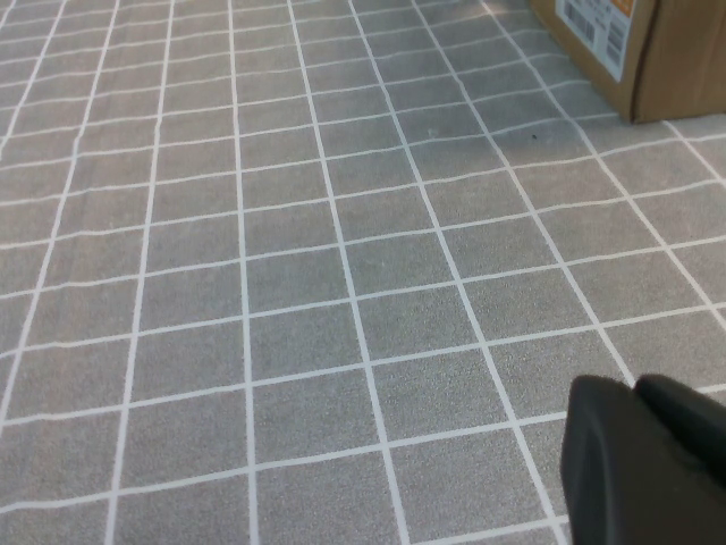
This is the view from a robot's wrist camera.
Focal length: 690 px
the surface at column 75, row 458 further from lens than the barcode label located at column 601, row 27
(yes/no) no
